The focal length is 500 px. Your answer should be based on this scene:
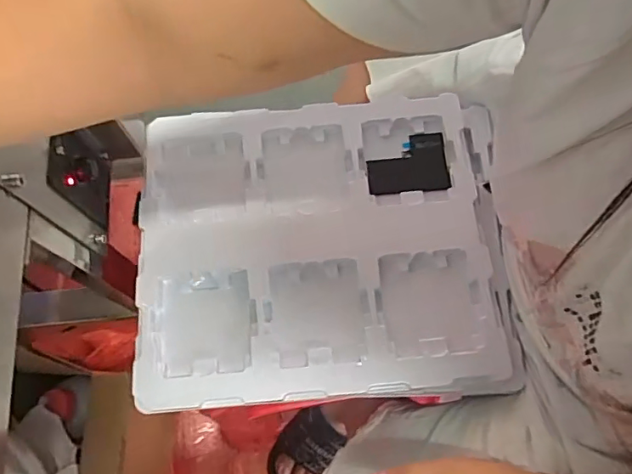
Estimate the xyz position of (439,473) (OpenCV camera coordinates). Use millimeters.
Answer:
(90, 171, 363)

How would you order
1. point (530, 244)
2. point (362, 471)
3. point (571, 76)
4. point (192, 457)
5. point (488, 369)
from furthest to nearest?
1. point (192, 457)
2. point (362, 471)
3. point (488, 369)
4. point (530, 244)
5. point (571, 76)

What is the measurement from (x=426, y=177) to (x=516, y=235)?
0.20m

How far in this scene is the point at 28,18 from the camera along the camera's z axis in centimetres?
18.9

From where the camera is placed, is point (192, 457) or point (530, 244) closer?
point (530, 244)

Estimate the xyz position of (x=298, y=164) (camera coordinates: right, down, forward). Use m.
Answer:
(-0.018, -0.073, 0.505)

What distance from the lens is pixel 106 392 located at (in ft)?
2.40

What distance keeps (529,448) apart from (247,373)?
0.23 metres

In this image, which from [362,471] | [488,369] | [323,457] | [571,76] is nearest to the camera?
[571,76]

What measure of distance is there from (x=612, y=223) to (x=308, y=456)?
619 millimetres

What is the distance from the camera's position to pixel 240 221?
0.47 metres

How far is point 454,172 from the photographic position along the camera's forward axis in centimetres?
48.9

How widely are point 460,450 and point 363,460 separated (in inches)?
3.88

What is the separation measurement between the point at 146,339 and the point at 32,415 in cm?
35.3

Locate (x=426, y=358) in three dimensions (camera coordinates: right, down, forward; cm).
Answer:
(9.4, 10.3, 42.4)

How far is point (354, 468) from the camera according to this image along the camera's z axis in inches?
18.44

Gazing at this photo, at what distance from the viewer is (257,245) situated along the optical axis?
46.4 cm

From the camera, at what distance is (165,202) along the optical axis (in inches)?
18.93

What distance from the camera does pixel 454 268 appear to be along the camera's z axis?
0.46m

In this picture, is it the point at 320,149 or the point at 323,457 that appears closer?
the point at 320,149

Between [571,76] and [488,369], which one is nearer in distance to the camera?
[571,76]

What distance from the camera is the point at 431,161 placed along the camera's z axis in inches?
19.44

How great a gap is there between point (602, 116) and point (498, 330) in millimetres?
275
